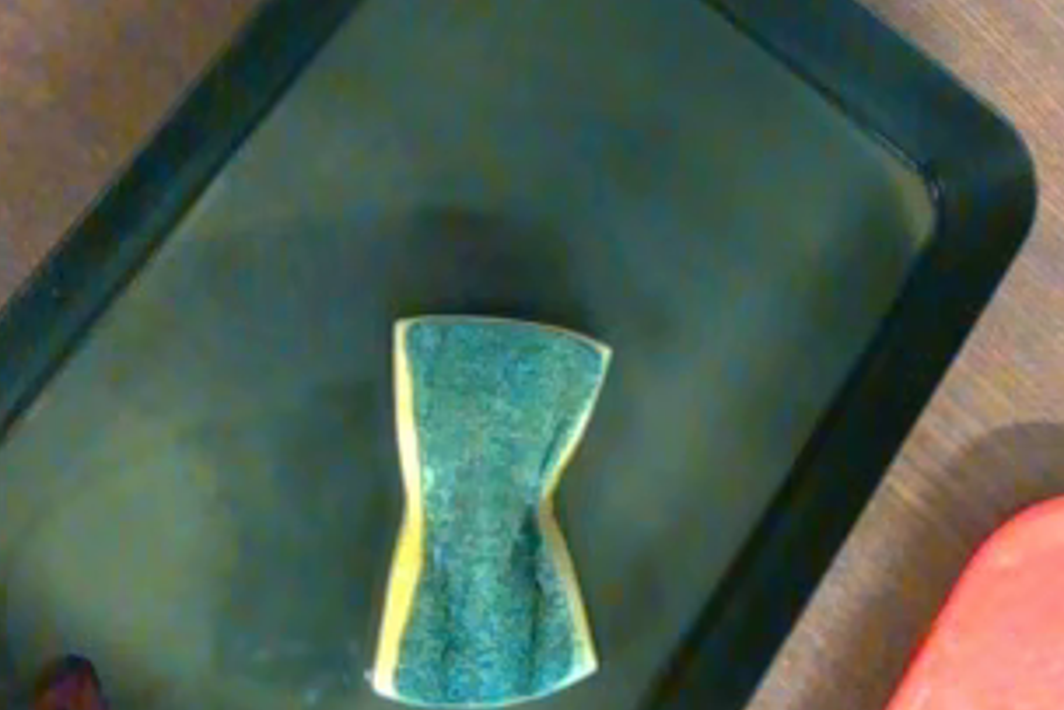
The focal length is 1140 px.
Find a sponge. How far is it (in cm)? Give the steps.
Location: (481, 641)
Opposite edges: (481, 705), (509, 322)
Apparent size = √((509 − 481)² + (705 − 322)²) = 384 px
Actual size ≈ 9.1 cm
Distance = focal length × actual size / apparent size = 1140 × 9.1 / 384 = 27.0 cm
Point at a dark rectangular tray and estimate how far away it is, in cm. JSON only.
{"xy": [558, 117], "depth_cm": 31.6}
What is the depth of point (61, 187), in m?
0.281
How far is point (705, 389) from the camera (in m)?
0.320
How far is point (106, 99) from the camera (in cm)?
28.6
